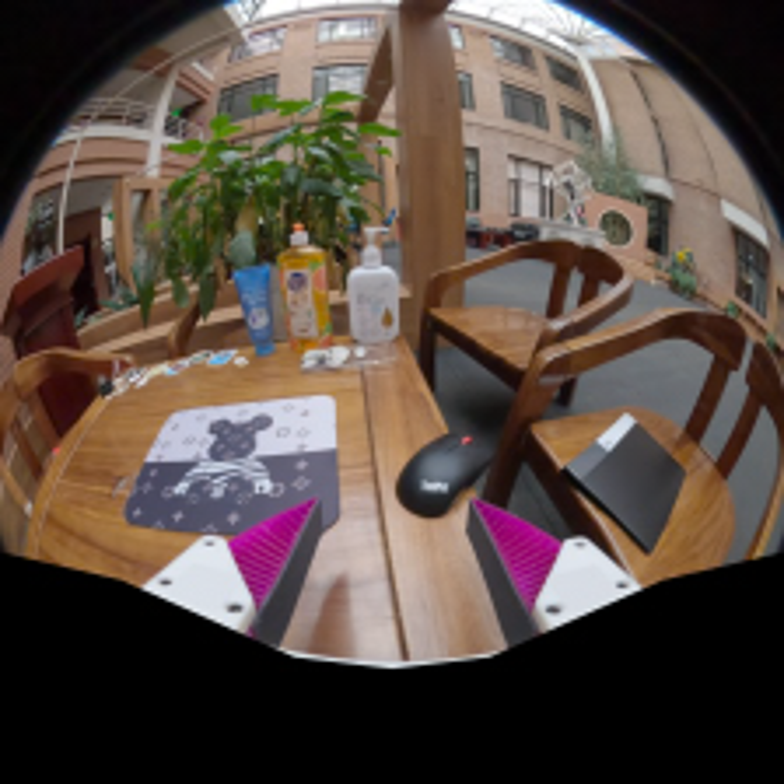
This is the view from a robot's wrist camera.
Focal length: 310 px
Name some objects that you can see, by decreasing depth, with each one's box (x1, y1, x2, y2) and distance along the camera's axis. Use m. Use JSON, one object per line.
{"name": "wooden chair", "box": [420, 242, 634, 388], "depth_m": 0.948}
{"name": "wooden chair", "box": [168, 301, 200, 360], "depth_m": 0.816}
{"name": "white pump bottle", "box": [346, 228, 399, 343], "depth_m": 0.482}
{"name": "blue squeeze tube", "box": [234, 262, 276, 357], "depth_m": 0.459}
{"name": "yellow dish soap bottle", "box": [276, 224, 332, 354], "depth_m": 0.445}
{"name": "bear print mouse pad", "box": [126, 396, 340, 536], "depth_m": 0.281}
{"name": "black computer mouse", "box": [396, 434, 494, 518], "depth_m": 0.242}

